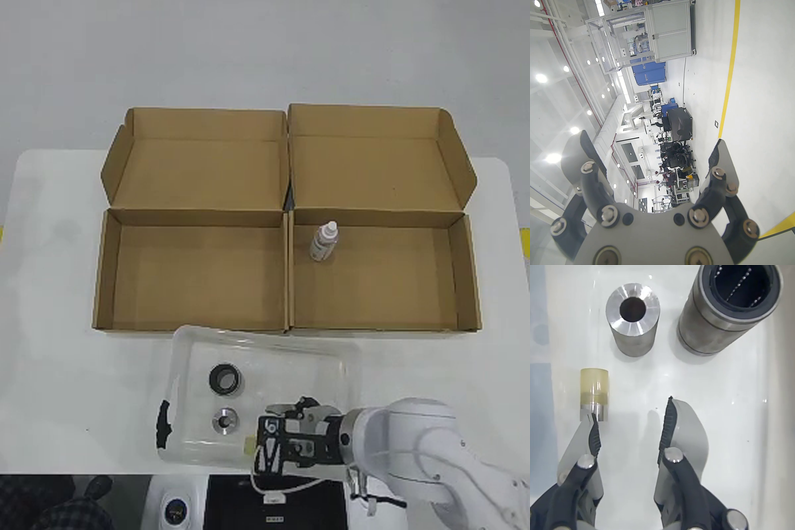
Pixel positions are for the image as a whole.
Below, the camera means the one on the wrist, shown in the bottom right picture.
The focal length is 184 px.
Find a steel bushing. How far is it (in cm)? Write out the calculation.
Location: (632, 319)
Endpoints: (607, 319), (658, 319)
Span in the image = 658 - 607 = 51 px
Actual span ≈ 3.4 cm
Depth = focal length * actual span / span in the image = 184 * 3.4 / 51 = 12.3 cm
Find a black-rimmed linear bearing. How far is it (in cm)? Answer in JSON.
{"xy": [730, 296], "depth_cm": 13.4}
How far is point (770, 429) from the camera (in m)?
0.167
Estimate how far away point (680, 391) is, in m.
0.173
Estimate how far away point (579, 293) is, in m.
0.175
